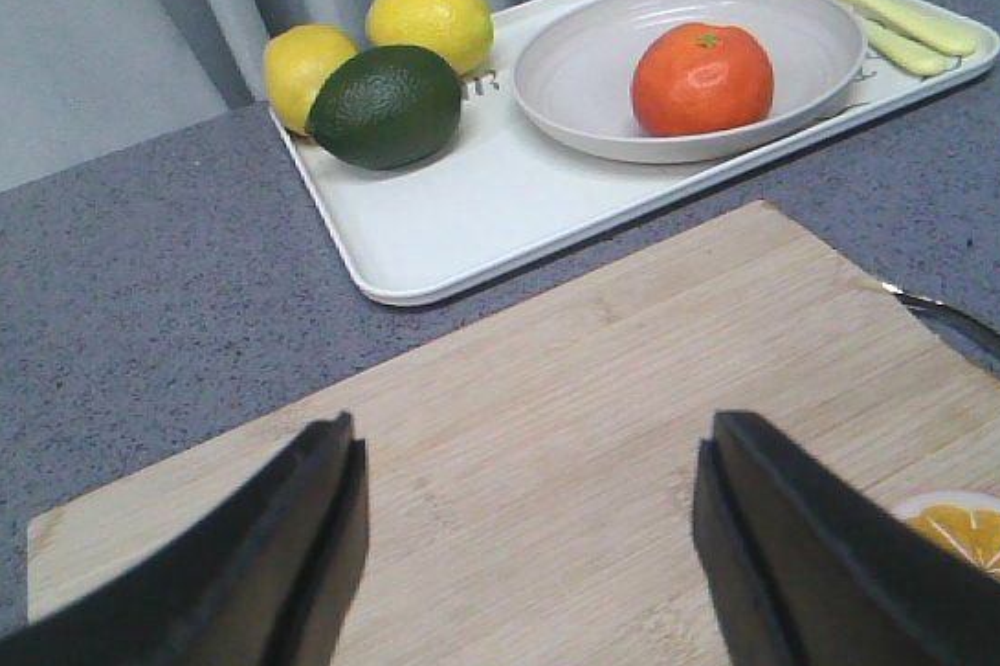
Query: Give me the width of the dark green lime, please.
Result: The true width of the dark green lime is 7.6 centimeters.
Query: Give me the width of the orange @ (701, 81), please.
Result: The true width of the orange @ (701, 81) is 6.8 centimeters.
